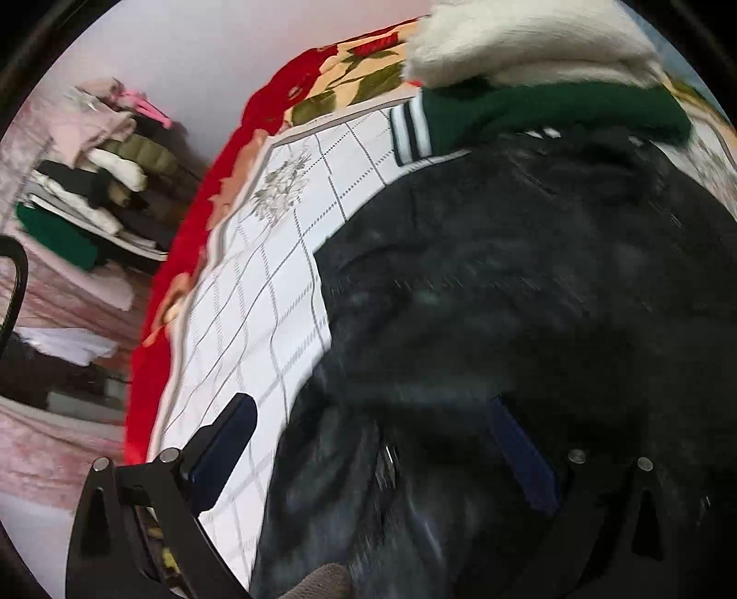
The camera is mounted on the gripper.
Q1. the depth at point (x=162, y=142), in centimetres?
A1. Approx. 108.3 cm.

Q2. Of point (x=166, y=209) and point (x=568, y=118), which lies nearer to the camera?
A2. Point (x=568, y=118).

Q3. What's the distance from my viewpoint to point (x=176, y=277), in centimetres?
A3. Approx. 49.2 cm.

Q4. Is point (x=237, y=512) nearer the camera than point (x=162, y=189) is? Write 1 for yes and 0 for no.
A4. 1

